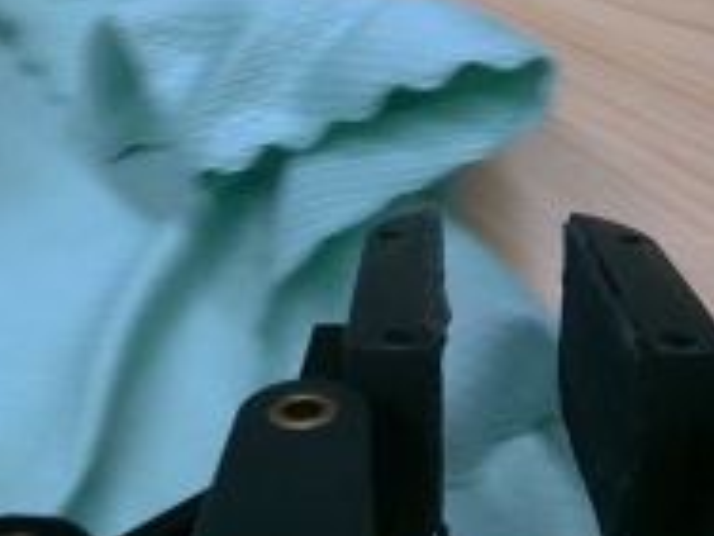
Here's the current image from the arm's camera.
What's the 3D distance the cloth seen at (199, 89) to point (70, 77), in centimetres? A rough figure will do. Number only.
5

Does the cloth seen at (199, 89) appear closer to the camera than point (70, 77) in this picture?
yes

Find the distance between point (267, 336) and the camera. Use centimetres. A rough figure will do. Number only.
17

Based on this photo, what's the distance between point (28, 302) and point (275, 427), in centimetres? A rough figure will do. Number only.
13

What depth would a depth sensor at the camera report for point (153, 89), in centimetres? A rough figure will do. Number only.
19

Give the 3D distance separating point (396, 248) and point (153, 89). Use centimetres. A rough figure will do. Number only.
11

